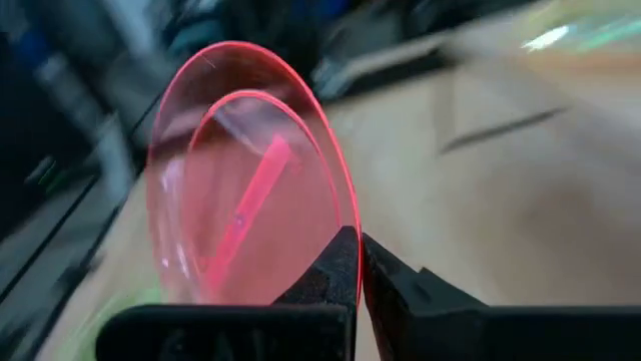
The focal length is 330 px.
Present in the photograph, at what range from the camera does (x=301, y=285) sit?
0.067 metres

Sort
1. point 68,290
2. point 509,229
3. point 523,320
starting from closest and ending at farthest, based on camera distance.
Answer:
point 523,320
point 509,229
point 68,290

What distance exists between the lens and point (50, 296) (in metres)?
0.406

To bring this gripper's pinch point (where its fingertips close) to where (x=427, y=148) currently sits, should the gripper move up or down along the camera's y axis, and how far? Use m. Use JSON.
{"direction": "up", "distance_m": 0.062}

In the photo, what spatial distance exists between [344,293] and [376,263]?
0.065 ft

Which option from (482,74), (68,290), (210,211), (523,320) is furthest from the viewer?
(482,74)

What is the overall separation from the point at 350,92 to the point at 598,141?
377 mm

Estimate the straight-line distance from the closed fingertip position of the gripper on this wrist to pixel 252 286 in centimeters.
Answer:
6.8

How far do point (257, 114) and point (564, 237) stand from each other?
289mm

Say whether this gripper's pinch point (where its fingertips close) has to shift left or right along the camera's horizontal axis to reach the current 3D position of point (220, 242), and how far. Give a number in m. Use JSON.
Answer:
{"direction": "left", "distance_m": 0.062}

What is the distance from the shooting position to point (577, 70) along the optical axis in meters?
0.469

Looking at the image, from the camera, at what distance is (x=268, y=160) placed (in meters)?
0.148

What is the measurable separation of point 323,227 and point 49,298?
455mm

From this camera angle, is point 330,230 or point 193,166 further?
point 193,166

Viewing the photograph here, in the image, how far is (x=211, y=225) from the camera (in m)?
0.170

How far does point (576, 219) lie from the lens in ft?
0.963

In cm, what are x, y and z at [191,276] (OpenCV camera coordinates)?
(-6.9, 5.0, 17.2)

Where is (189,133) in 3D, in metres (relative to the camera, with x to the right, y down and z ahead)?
(-0.071, -0.026, 0.173)

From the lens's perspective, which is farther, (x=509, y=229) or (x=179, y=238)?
(x=509, y=229)

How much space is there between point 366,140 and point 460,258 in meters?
0.230

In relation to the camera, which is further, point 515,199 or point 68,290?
point 68,290

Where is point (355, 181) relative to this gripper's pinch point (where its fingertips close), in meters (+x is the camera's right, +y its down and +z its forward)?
(0.032, -0.020, 0.306)

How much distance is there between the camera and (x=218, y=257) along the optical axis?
0.166 metres

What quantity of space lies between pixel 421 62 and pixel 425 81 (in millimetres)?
73

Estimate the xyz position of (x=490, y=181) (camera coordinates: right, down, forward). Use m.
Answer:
(0.185, -0.001, 0.355)

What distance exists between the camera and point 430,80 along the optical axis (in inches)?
22.03

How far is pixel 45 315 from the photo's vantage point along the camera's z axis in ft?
1.250
